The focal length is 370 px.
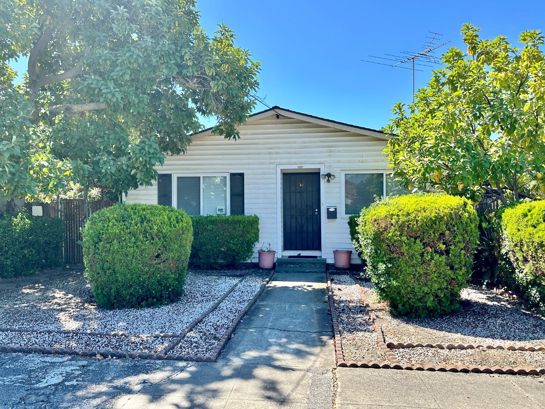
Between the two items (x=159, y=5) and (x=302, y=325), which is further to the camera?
(x=159, y=5)

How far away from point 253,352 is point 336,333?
40.6 inches

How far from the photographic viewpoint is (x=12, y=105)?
6.07m

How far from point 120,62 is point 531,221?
701 centimetres

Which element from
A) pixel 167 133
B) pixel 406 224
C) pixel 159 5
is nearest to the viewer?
pixel 406 224

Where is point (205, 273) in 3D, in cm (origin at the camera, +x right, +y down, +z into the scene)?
(-149, 154, 812)

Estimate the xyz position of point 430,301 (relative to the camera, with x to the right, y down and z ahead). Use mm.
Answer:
(1942, 1196, 4496)

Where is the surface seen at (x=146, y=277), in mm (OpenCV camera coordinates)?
(-1792, 1029, 5184)

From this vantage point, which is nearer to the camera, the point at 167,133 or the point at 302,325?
the point at 302,325

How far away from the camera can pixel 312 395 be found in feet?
9.42

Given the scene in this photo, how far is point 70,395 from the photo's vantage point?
9.45ft

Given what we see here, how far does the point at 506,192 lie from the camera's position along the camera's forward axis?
681 cm

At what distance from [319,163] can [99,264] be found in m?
5.44

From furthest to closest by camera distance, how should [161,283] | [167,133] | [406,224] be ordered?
[167,133] → [161,283] → [406,224]

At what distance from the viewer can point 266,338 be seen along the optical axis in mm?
4137

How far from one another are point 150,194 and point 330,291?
5297 millimetres

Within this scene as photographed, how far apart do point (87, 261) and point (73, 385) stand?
8.12 ft

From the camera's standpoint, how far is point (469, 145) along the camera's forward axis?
5.86 meters

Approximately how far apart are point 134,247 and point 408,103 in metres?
6.03

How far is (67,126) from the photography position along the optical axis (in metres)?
7.39

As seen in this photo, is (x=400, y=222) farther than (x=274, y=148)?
No

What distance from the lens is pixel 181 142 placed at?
8547 mm

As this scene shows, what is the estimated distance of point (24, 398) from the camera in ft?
9.32
